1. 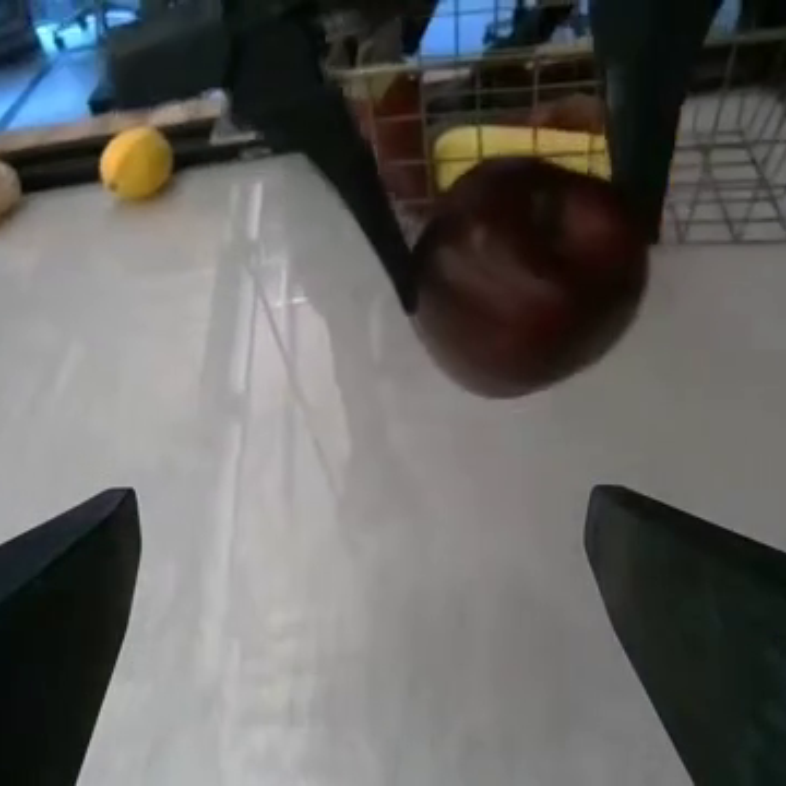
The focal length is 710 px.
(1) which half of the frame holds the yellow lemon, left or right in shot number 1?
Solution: left
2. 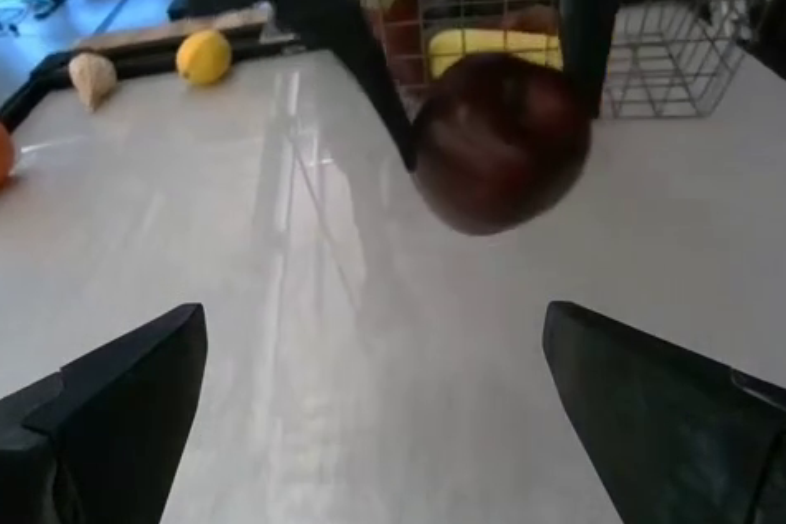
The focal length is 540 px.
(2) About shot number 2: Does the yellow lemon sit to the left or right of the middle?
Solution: left
